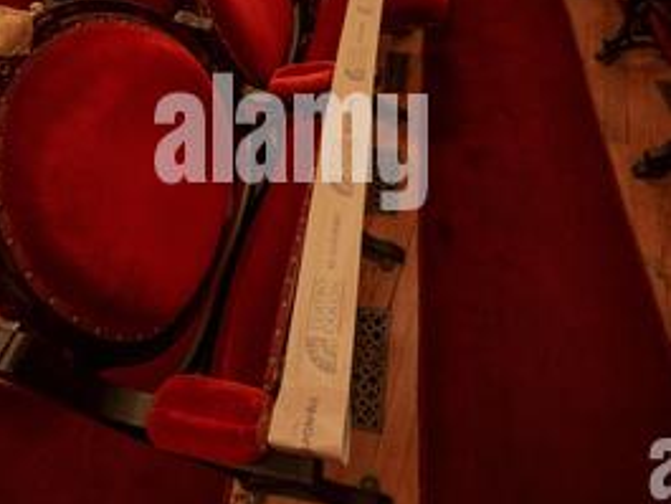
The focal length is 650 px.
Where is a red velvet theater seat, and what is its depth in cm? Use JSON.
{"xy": [125, 226], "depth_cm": 89.9}
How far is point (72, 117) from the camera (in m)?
0.866
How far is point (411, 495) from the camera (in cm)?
116.1
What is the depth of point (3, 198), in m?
0.766
